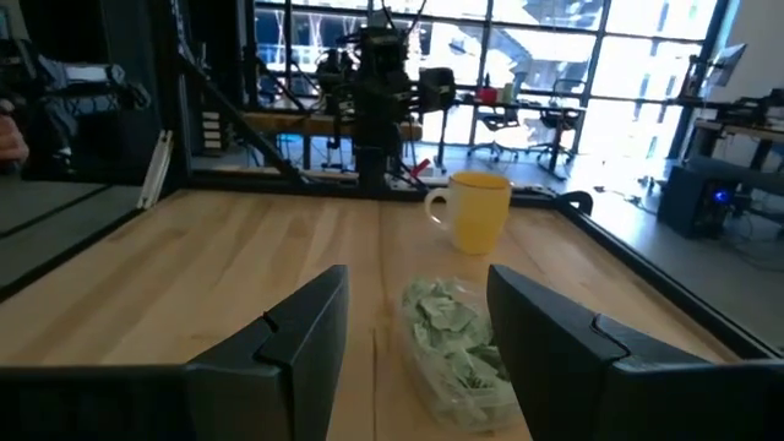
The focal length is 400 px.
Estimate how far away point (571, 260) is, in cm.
56.7
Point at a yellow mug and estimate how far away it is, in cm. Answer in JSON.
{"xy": [478, 195], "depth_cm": 52.7}
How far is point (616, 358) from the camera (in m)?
0.061
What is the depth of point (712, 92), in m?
3.327
